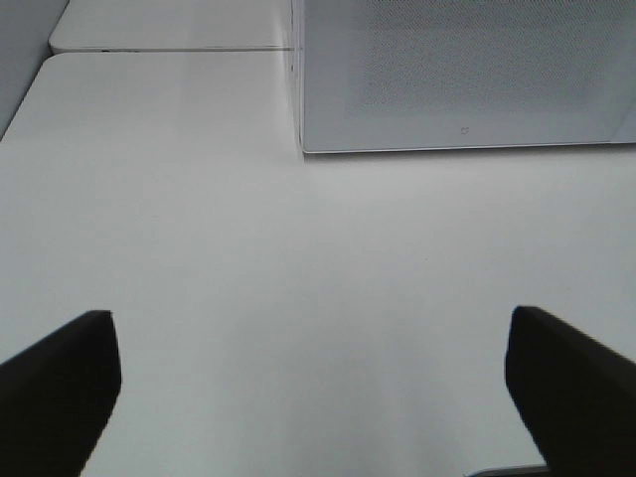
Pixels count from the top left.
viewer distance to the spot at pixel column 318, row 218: 18.8 inches.
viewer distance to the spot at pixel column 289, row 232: 18.4 inches.
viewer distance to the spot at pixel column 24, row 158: 20.8 inches.
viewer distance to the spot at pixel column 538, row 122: 19.8 inches.
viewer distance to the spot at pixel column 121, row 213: 18.9 inches.
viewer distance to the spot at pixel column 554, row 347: 4.0 inches.
